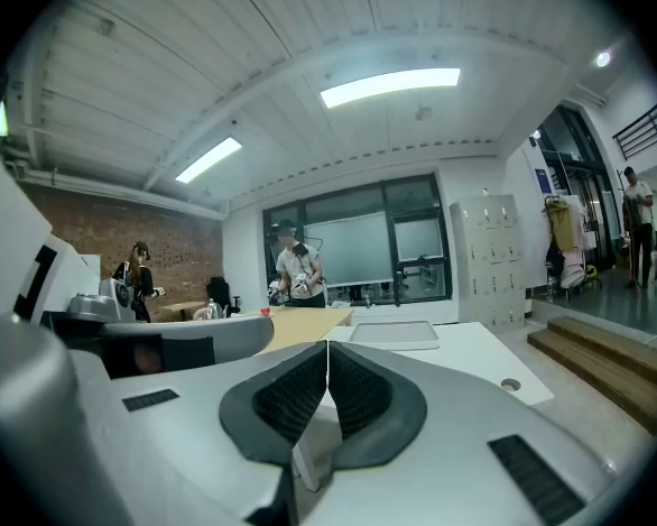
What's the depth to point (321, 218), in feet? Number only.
10.5
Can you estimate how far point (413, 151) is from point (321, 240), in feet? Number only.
7.2
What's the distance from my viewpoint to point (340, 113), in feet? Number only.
5.1
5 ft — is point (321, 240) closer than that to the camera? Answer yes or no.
no
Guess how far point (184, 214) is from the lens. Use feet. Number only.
8.9
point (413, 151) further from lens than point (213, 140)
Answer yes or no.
yes
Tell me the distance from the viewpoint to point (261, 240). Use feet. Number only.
11.1
